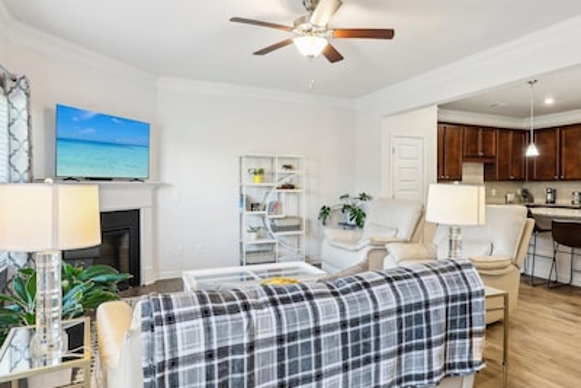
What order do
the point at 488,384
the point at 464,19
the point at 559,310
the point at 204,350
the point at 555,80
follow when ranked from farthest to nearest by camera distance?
the point at 555,80 → the point at 559,310 → the point at 464,19 → the point at 488,384 → the point at 204,350

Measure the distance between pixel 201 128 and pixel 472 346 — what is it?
4346 mm

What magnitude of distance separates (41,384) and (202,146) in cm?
362

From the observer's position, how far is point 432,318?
1.81 metres

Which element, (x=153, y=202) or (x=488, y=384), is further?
(x=153, y=202)

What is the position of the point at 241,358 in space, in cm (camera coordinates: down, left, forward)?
(60, 17, 146)

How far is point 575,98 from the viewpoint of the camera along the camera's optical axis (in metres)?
5.67

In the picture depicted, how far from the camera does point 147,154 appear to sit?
480 centimetres

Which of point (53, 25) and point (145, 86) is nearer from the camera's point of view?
point (53, 25)

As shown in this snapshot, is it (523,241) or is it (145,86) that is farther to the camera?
(145,86)

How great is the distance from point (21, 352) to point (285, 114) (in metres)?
4.64

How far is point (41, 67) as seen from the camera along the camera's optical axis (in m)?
3.90

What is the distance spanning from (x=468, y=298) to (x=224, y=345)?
3.95 ft

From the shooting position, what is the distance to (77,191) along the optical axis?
1700 millimetres

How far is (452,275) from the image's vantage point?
190cm

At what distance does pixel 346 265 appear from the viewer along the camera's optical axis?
190 inches

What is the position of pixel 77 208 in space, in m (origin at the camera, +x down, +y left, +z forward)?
(0.06, 0.87, 1.69)

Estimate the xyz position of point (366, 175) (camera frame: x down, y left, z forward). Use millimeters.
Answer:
(-290, -1194, 6042)

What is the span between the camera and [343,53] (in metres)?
4.04

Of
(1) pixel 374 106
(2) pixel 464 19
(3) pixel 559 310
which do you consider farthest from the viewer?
(1) pixel 374 106

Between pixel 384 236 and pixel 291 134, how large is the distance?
2.18 meters

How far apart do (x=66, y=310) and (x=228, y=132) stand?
357 cm

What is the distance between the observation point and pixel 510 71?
144 inches
